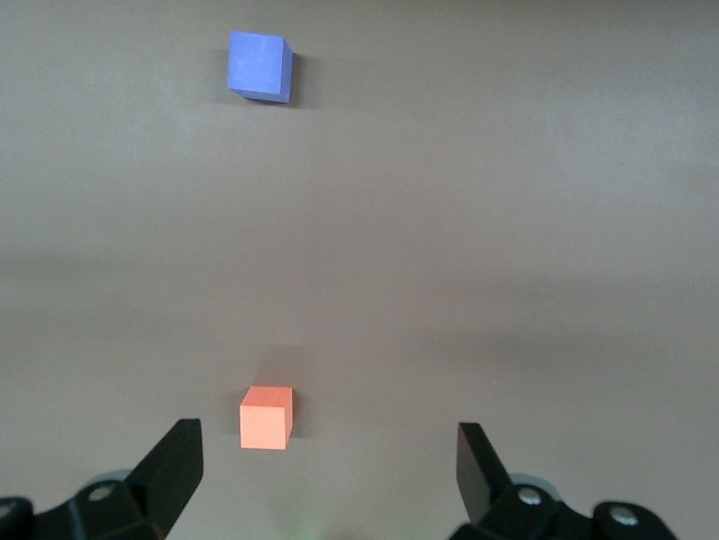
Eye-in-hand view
[request] Distance from camera to the point at column 429, row 158: does it exceed 100 centimetres?
[reply] no
[request] Range to the point at column 497, row 393 (centimetres)?
[reply] 62.9 centimetres
[request] how far away is the point at column 278, row 394 from the camera in this shot
I need it in centimetres.
[reply] 61.7 centimetres
[request] what depth is the point at column 364, row 332 at
I need it in centimetres.
[reply] 61.1 centimetres
[request] Please report the distance between the lens and the point at column 595, row 297. I need it in centimetres.
[reply] 59.8 centimetres
[request] Find the depth of the point at column 239, row 212. I need it in centimetres.
[reply] 57.6 centimetres
[request] Depth of the point at column 121, row 422 from the viewer (centimetres)?
[reply] 64.3 centimetres
